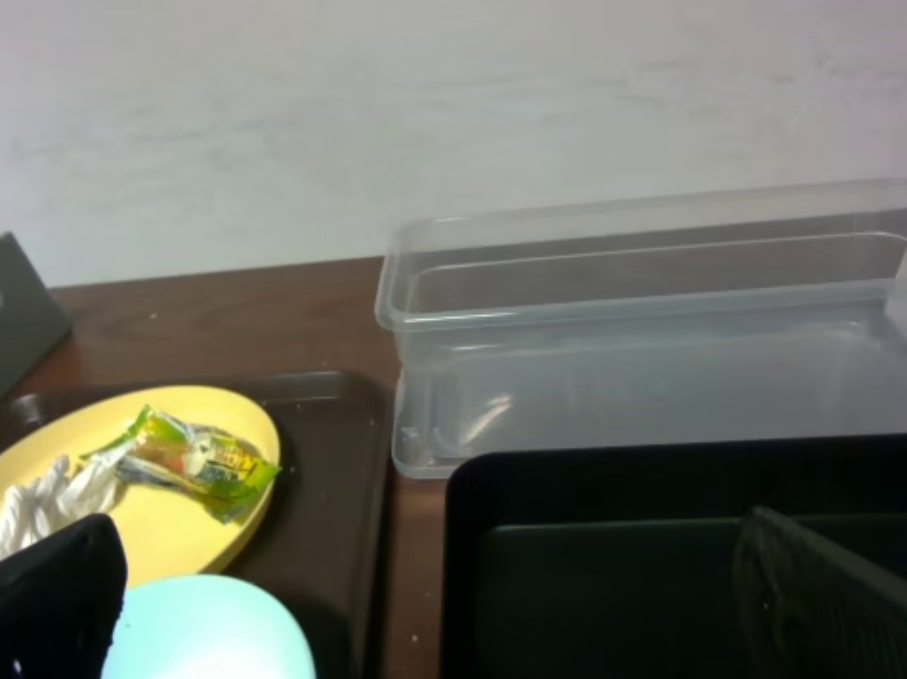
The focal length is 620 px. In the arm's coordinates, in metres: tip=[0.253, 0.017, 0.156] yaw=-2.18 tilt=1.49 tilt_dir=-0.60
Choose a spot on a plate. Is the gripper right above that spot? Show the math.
Plate: at (167, 542)
Spot straight below the gripper: below the picture
Error right in the picture ≈ -0.152 m
Error up in the picture ≈ 0.160 m
Picture right, in the arm's axes = (cos(yaw), sin(yaw)) = (cos(-2.18), sin(-2.18)) = (-0.572, -0.820)
Picture up, in the arm's axes = (-sin(yaw), cos(yaw)) = (0.820, -0.572)
Move = error right * picture right + error up * picture up = -0.152 * (-0.572, -0.820) + 0.160 * (0.820, -0.572) = (0.218, 0.033) m
Goal = tip + move = (0.253, 0.017) + (0.218, 0.033) = (0.471, 0.050) m
Distance to move = sqrt(0.218^2 + 0.033^2) = 0.220 m
Lined up (within 0.02 m)? 0.220 >= 0.02, so no
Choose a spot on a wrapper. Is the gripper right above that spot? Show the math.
Wrapper: at (203, 458)
Spot straight below the gripper: below the picture
Error right in the picture ≈ -0.144 m
Error up in the picture ≈ 0.209 m
Picture right, in the arm's axes = (cos(yaw), sin(yaw)) = (cos(-2.18), sin(-2.18)) = (-0.572, -0.820)
Picture up, in the arm's axes = (-sin(yaw), cos(yaw)) = (0.820, -0.572)
Move = error right * picture right + error up * picture up = -0.144 * (-0.572, -0.820) + 0.209 * (0.820, -0.572) = (0.254, -0.001) m
Goal = tip + move = (0.253, 0.017) + (0.254, -0.001) = (0.507, 0.016) m
Distance to move = sqrt(0.254^2 + (-0.001)^2) = 0.254 m
Lined up (within 0.02 m)? 0.254 >= 0.02, so no
